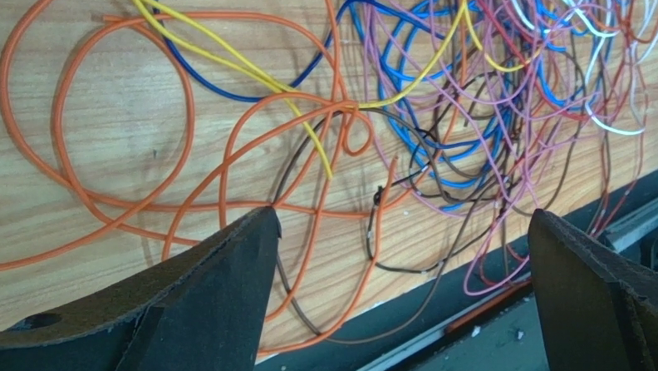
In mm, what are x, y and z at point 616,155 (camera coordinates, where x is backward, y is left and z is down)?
(-367, -209, -21)

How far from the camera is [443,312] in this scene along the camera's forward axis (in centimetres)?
28.6

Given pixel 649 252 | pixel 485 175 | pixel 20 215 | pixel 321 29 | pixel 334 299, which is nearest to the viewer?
pixel 20 215

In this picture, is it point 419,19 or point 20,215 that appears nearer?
point 20,215

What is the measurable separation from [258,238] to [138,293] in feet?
0.142

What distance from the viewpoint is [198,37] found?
18.4cm

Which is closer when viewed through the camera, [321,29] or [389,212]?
[321,29]

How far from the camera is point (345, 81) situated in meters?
0.220

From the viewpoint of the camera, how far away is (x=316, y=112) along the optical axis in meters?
0.205

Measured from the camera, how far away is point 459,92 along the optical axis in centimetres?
25.0

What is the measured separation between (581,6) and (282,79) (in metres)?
0.181

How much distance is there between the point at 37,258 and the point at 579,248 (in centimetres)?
13.8

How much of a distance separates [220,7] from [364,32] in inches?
2.34

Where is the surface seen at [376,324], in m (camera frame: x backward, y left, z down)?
(-0.261, -0.024, 0.066)

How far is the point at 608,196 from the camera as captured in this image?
37.5 cm

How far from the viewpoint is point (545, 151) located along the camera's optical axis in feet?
1.022

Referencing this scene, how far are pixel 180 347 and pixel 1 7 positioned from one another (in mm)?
115

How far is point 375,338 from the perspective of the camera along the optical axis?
262 millimetres

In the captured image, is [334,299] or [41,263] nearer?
[41,263]

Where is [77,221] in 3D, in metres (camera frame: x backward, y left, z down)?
(-0.172, 0.074, 0.010)

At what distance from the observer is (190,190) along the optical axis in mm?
190

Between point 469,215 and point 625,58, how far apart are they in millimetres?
199

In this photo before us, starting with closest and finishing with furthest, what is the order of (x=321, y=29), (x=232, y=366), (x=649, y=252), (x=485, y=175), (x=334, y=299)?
(x=232, y=366)
(x=321, y=29)
(x=334, y=299)
(x=485, y=175)
(x=649, y=252)
